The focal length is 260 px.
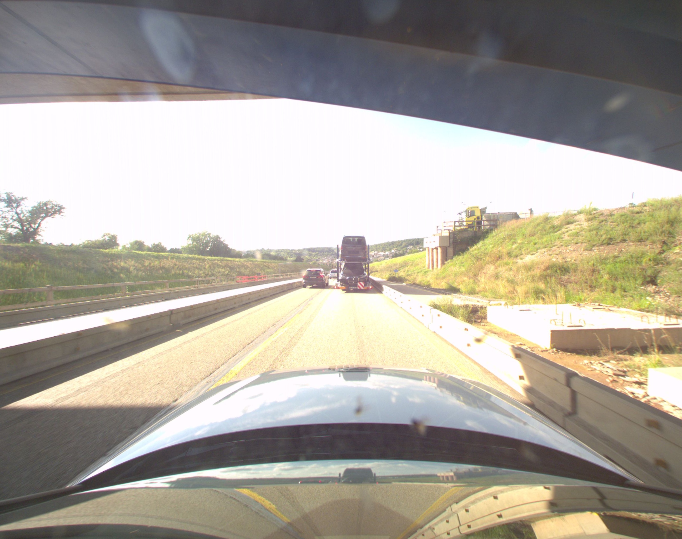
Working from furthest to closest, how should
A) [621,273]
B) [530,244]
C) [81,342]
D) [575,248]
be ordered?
[530,244] → [575,248] → [621,273] → [81,342]

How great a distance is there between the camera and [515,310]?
8.31 m

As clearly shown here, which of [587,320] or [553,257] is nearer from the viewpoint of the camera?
[587,320]

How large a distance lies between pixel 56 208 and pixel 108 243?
11315mm

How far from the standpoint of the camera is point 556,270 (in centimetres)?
1397

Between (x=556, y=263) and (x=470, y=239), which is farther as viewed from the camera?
(x=470, y=239)

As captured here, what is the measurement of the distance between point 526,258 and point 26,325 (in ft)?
75.3

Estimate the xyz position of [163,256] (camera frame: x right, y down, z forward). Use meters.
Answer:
(-49.92, -3.00, 69.78)

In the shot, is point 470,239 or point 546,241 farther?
point 470,239

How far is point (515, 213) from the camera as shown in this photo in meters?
33.8

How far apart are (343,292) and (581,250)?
46.2ft

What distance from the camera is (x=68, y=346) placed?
4322 mm

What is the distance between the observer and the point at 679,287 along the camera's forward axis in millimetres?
10112

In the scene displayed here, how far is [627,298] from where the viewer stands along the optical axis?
34.6 ft

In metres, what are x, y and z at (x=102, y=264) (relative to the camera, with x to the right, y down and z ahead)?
(-46.38, -0.60, 48.72)

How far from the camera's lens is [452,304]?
32.0 feet

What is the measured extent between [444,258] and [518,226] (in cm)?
816

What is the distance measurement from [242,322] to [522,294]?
11.9 metres

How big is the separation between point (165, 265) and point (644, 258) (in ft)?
263

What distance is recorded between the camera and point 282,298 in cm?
1351

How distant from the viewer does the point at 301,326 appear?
22.7 ft

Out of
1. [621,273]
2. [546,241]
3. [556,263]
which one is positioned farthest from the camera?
[546,241]

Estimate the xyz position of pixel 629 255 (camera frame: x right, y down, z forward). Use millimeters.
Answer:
(14277, -643, 12848)
